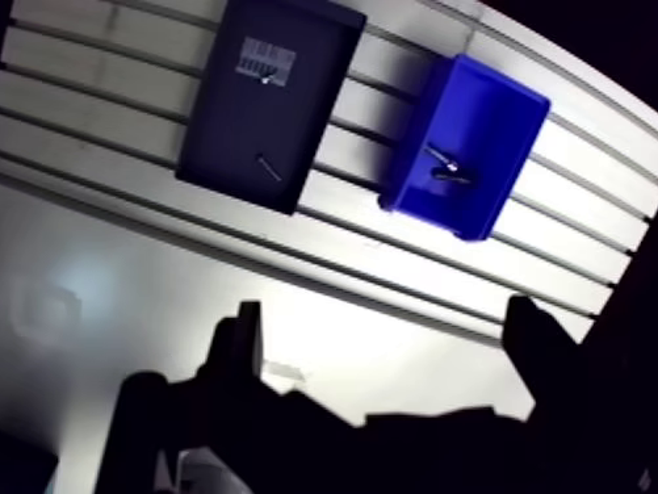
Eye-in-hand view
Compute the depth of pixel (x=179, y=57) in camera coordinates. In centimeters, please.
45.6 cm
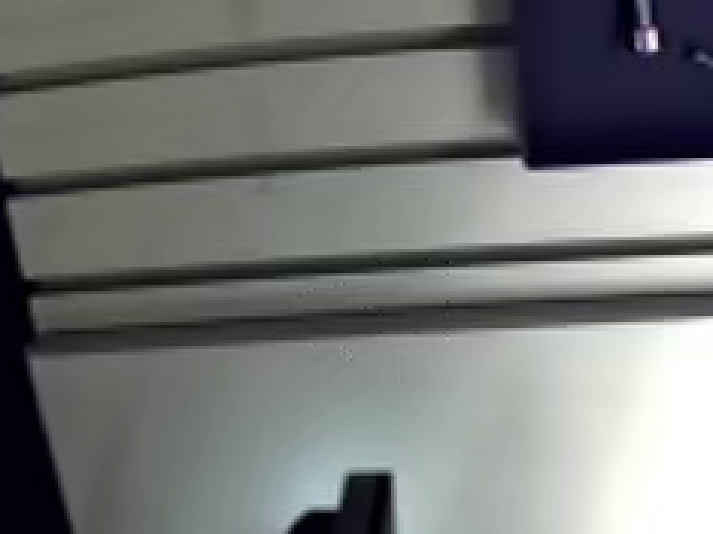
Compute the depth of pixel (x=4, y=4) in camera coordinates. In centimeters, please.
50.0 cm
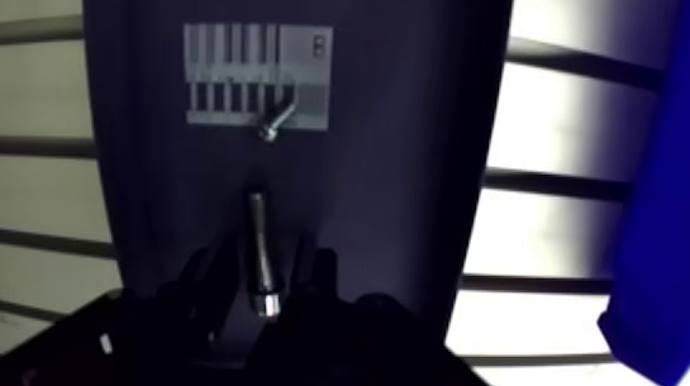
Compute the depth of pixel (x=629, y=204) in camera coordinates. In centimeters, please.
18.1 cm
